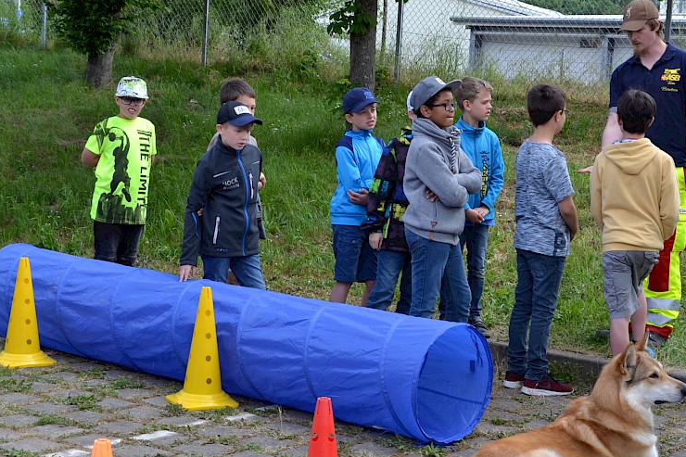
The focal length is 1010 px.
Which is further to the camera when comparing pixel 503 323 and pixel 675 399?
pixel 503 323

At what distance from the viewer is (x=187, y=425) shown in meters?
5.97

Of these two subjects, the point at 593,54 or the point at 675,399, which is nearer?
the point at 675,399

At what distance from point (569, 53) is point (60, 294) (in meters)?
12.0

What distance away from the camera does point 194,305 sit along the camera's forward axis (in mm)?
6617

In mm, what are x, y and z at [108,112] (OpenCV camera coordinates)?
(-3391, -1682, 14746)

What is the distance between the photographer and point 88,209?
1161 cm

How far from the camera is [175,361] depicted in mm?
6662

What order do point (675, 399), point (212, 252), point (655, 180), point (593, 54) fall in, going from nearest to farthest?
point (675, 399) → point (655, 180) → point (212, 252) → point (593, 54)

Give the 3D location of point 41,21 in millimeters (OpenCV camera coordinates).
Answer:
(-6265, -4299, 21180)

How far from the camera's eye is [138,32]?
60.4 feet

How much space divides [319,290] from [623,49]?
11.8 meters

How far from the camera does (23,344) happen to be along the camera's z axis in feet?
23.9

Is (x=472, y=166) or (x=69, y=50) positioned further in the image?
(x=69, y=50)

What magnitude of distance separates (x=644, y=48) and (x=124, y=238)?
4.40 metres

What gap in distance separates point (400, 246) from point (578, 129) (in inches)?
270

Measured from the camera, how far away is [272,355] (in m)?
6.13

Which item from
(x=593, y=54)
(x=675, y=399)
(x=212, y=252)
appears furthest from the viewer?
(x=593, y=54)

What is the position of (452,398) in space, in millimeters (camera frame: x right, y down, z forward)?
(637, 983, 5814)

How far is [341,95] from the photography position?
13170 millimetres

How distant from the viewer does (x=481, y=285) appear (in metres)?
7.76

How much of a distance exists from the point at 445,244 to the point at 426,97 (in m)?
0.96

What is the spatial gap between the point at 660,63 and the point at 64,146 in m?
8.90
